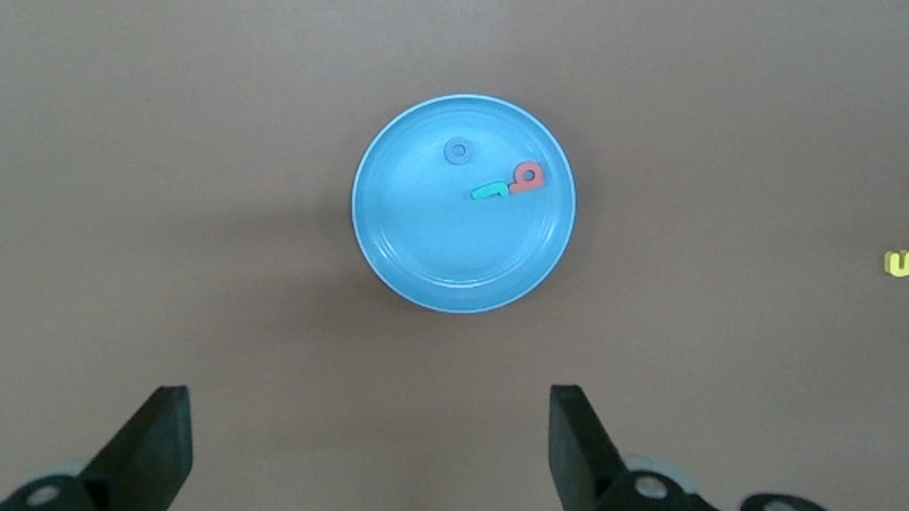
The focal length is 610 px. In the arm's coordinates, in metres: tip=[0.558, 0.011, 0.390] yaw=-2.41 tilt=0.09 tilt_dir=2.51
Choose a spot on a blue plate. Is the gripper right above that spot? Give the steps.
Blue plate: at (420, 249)
Where the gripper would land: (391, 162)
Error right in the image ≈ 0.025 m
Error up in the image ≈ -0.080 m
Image right, in the arm's axes = (cos(yaw), sin(yaw)) = (cos(-2.41), sin(-2.41)) = (-0.744, -0.668)
Image up, in the arm's axes = (-sin(yaw), cos(yaw)) = (0.668, -0.744)
Move = error right × image right + error up × image up = 0.025 × (-0.744, -0.668) + (-0.080) × (0.668, -0.744) = (-0.072, 0.043) m
New position = tip + move = (0.558, 0.011) + (-0.072, 0.043) = (0.486, 0.054) m
Length of the move = √((-0.072)² + 0.043²) = 0.084 m
Lined up (within 0.02 m)? 0.084 ≥ 0.02, so no
